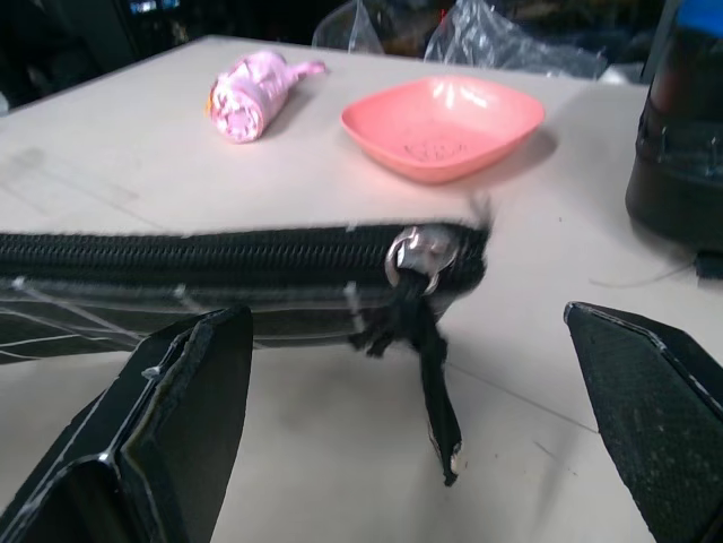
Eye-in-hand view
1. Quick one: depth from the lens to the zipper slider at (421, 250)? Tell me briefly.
About 8.6 cm from the camera.
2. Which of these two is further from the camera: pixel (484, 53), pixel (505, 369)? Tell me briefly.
I think pixel (484, 53).
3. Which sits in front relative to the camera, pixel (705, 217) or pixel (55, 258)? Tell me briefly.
Pixel (55, 258) is nearer.
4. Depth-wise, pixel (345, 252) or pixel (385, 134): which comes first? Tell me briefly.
Should be pixel (345, 252).
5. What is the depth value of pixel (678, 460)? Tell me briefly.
Its depth is about 6.6 cm.
